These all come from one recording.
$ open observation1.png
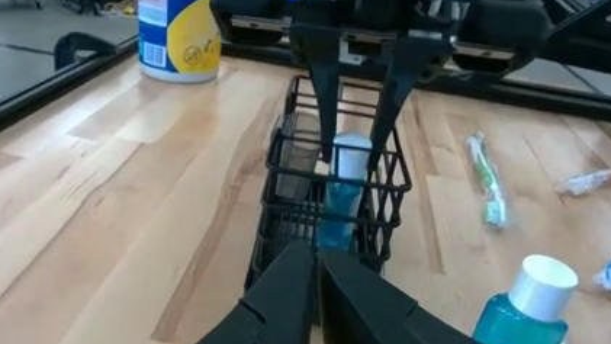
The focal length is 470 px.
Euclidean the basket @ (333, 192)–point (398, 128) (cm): 32.2
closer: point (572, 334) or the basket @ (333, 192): basket @ (333, 192)
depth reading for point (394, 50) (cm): 28.1
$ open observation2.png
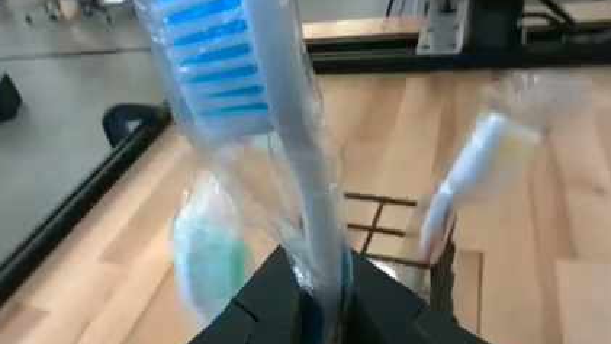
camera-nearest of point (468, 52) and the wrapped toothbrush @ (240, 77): wrapped toothbrush @ (240, 77)
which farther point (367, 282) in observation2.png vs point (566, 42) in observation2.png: point (566, 42) in observation2.png
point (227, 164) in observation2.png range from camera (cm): 9.1
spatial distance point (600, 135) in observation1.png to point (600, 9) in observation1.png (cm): 18.0
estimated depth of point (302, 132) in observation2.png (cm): 8.6
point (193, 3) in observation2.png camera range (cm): 8.0
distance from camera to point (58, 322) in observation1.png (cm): 25.9
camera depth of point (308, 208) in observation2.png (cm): 8.8
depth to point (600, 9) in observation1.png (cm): 69.2
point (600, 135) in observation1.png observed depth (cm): 67.1
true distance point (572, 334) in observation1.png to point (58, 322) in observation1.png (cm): 32.9
